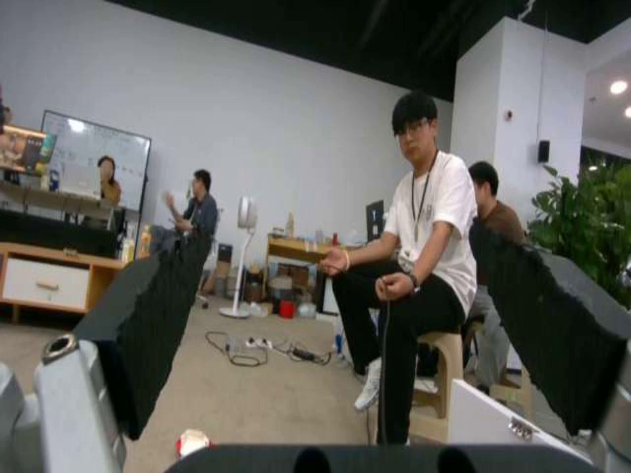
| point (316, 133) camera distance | 5.48 m. |
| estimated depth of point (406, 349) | 1.18 m. |
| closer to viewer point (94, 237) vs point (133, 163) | Point (94, 237). |
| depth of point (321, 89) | 5.53 m. |
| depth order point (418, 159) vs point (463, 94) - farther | Point (463, 94). |
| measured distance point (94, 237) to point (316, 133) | 3.80 m. |
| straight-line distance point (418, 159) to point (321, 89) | 4.43 m. |
